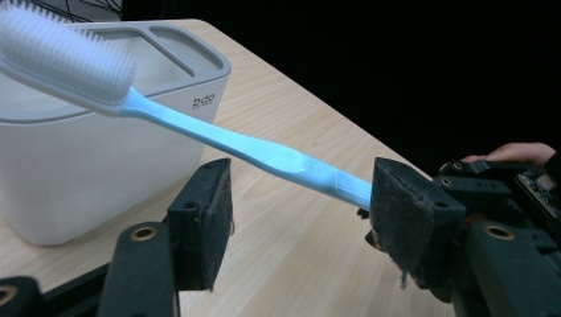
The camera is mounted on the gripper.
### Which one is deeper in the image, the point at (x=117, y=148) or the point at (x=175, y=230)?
Looking at the point at (x=175, y=230) and the point at (x=117, y=148), the one further back is the point at (x=117, y=148).

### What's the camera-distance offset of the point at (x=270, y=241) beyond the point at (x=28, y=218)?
Relative to the camera, the point at (x=270, y=241) is deeper than the point at (x=28, y=218) by 9.1 centimeters.

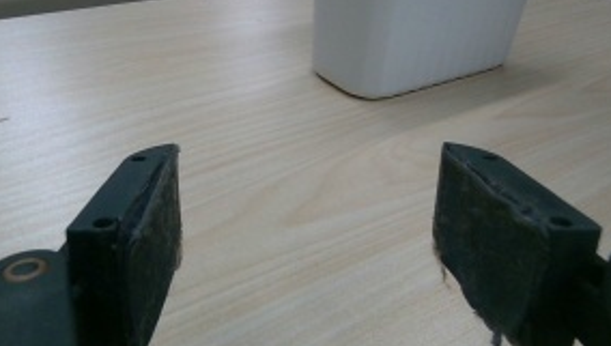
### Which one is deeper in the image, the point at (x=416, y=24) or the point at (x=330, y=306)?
Looking at the point at (x=330, y=306) and the point at (x=416, y=24), the one further back is the point at (x=416, y=24).

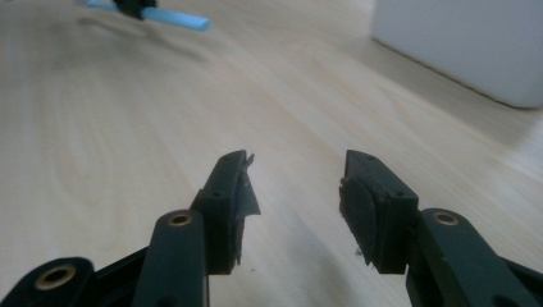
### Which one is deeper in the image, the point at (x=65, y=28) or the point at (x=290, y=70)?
Looking at the point at (x=290, y=70) and the point at (x=65, y=28), the one further back is the point at (x=65, y=28).

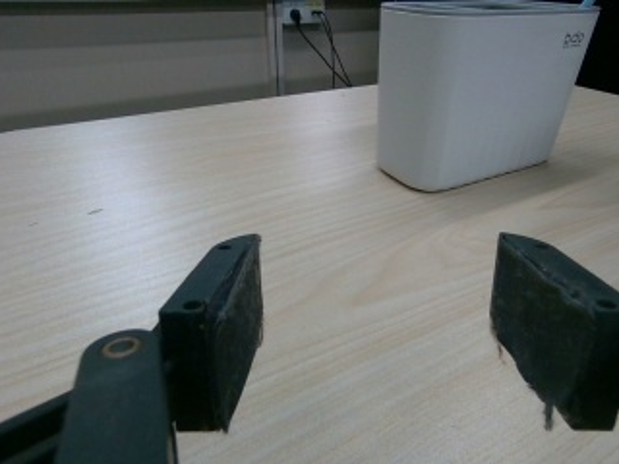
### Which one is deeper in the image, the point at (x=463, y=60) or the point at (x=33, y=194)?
Looking at the point at (x=33, y=194) and the point at (x=463, y=60), the one further back is the point at (x=33, y=194).

